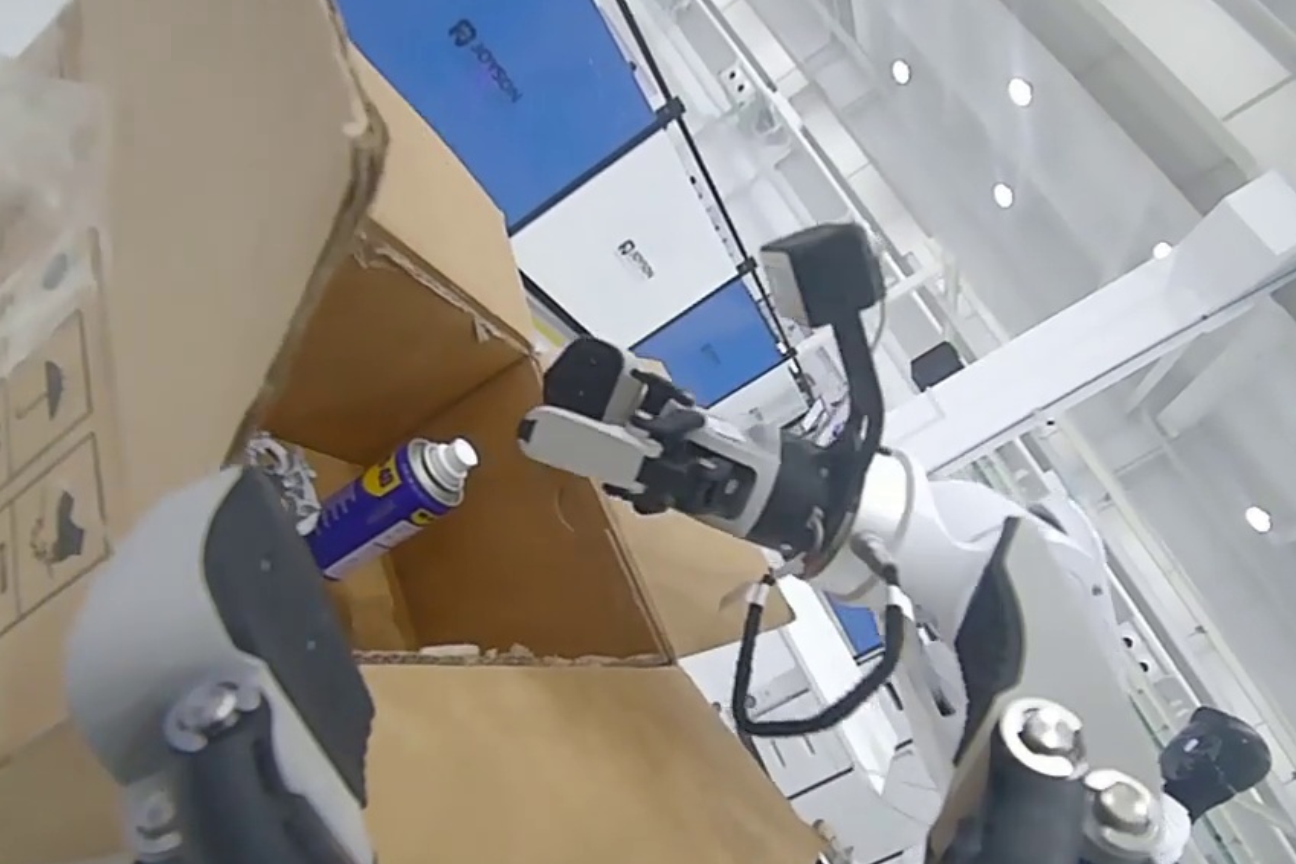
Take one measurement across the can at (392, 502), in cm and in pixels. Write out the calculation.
True span ≈ 4.5 cm
Edge pixels: (369, 468), (415, 535)
Span in pixels = √((415 - 369)² + (535 - 468)²) = 81 px
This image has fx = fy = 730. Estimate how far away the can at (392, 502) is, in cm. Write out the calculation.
Depth = focal length × true span / span in pixels = 730 × 4.5 / 81 = 40.6 cm
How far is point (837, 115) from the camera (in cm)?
632.7
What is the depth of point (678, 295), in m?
4.337
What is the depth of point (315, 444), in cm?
48.3
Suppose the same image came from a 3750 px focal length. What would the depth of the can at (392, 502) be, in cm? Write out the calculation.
Depth = focal length × true span / span in pixels = 3750 × 4.5 / 81 = 208.3 cm
